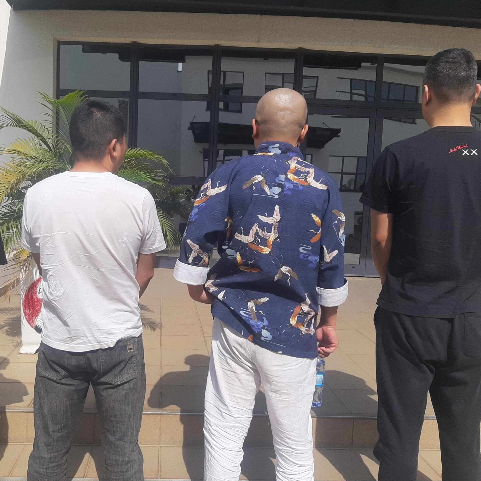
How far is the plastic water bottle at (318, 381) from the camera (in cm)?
176.3
